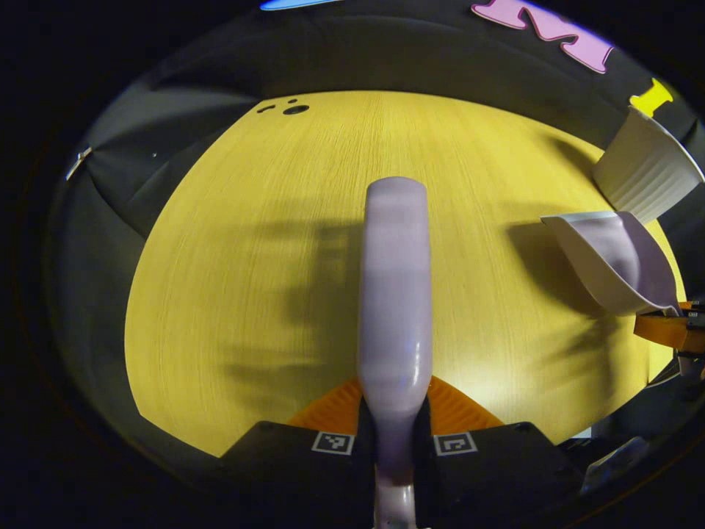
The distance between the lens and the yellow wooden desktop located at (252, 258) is 20.9 cm.
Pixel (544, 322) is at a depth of 15.5 cm.
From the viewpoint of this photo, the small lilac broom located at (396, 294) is 10.8 cm away.
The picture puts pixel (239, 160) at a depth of 28.4 cm.
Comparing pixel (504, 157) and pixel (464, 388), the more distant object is pixel (504, 157).
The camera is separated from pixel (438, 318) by 17.1 cm.
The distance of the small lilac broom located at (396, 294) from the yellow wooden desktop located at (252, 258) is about 15.5 cm.
